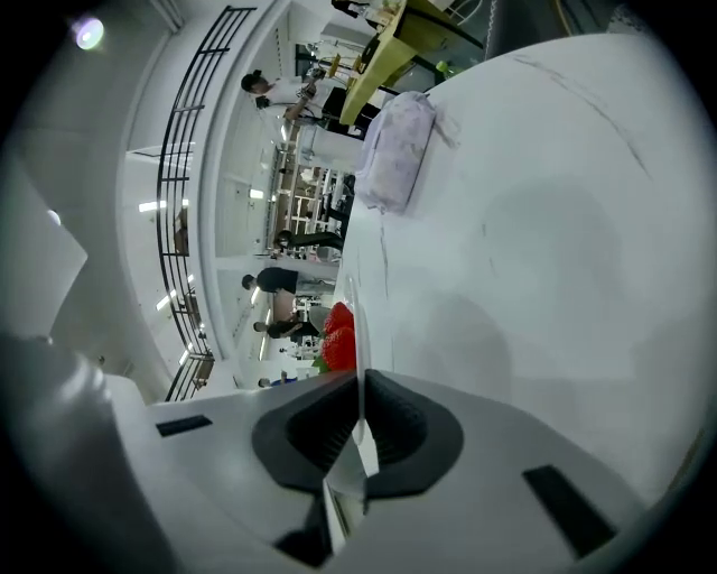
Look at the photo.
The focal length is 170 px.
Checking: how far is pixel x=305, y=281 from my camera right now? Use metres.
2.80 metres
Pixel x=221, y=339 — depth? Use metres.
2.95 metres
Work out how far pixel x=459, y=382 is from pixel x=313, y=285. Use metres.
2.79 metres
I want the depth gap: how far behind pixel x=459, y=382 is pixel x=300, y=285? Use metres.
2.56 metres
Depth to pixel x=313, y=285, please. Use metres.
2.76 metres
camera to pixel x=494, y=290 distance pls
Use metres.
0.11 metres
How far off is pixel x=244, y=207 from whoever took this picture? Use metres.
3.31 metres
